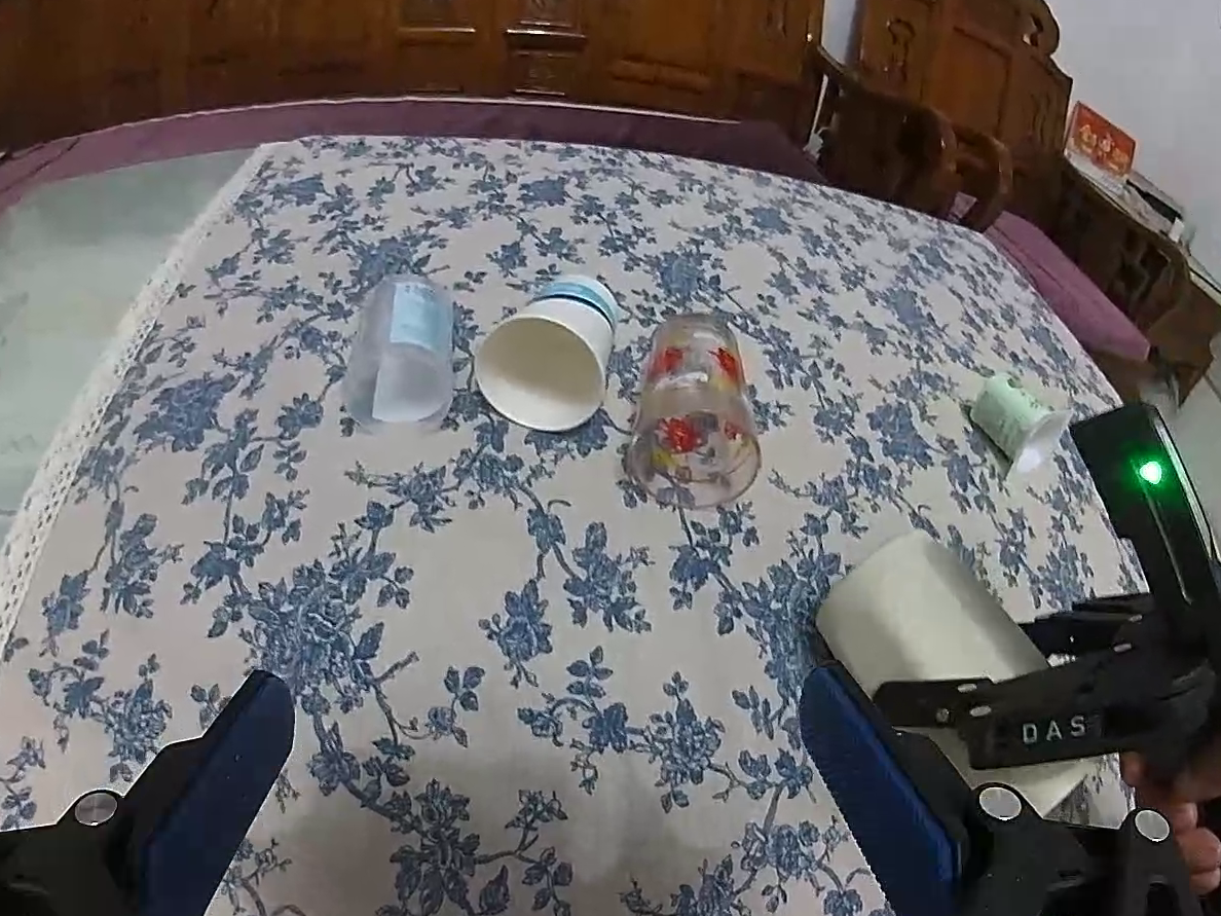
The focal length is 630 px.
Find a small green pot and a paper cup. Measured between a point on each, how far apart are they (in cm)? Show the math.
Small green pot: pixel (1016, 417), depth ≈ 36.2 cm
Paper cup: pixel (544, 362), depth ≈ 32.8 cm
Gap in the image plane ≈ 33.9 cm
Depth gap = 36.2 − 32.8 = 3.4 cm
Total distance = √(gap in the image plane² + depth gap²) = √(33.9² + 3.4²) = 34.1 cm
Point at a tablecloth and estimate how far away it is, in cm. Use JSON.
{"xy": [446, 618], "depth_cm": 27.4}
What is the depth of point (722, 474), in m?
0.34
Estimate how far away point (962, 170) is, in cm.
79.1
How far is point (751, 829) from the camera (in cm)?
22.4
